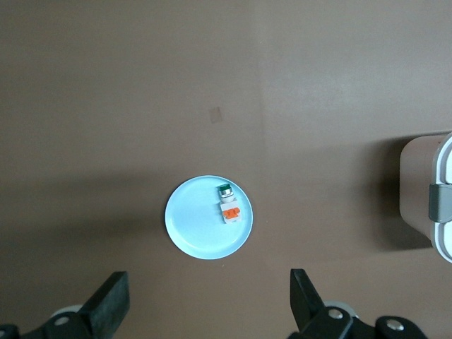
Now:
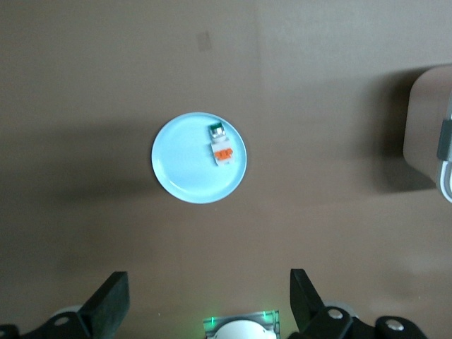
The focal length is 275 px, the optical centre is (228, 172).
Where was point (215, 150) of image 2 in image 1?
[223, 209]
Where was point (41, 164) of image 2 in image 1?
[62, 219]
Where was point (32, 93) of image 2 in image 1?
[63, 157]
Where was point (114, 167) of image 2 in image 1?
[129, 223]
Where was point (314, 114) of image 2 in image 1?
[314, 176]
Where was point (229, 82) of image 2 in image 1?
[237, 148]
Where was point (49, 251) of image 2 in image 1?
[58, 305]
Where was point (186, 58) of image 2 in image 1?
[200, 128]
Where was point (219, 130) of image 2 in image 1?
[227, 191]
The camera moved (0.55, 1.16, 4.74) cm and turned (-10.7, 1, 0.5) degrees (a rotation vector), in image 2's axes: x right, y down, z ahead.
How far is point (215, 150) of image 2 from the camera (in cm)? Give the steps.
In image 1: (223, 209)
Lens distortion: small
Without the rotation = (223, 209) rotated by (10.7, -1, -0.5) degrees = (218, 157)
Disparity in y = 157 - 150 = 7 px, too small to triangulate
Depth ~ 51.3 cm
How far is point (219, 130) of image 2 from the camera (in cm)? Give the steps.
In image 1: (227, 191)
Lens distortion: small
Without the rotation = (227, 191) rotated by (10.7, -1, -0.5) degrees = (222, 139)
Disparity in y = 139 - 130 = 9 px, too small to triangulate
Depth ~ 50.7 cm
